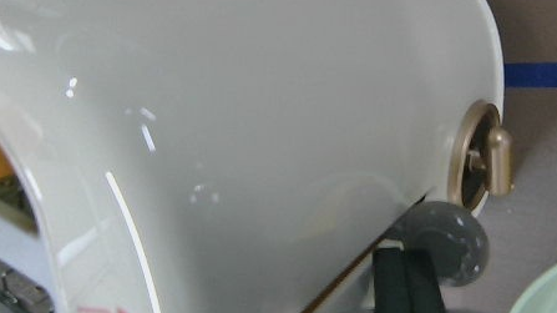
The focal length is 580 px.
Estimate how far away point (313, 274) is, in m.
0.131
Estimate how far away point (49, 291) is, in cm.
13.0
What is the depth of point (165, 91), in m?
0.115
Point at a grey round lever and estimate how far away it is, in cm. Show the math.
Position in the image: (445, 241)
Opposite edges: (405, 212), (485, 267)
Span in the image = sqrt((485 - 405)**2 + (267 - 212)**2) = 97 px
Physical span ~ 2.6 cm
Distance = focal length * physical span / span in the image = 580 * 2.6 / 97 = 15.5 cm
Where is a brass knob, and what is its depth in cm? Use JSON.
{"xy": [487, 158], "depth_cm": 19.1}
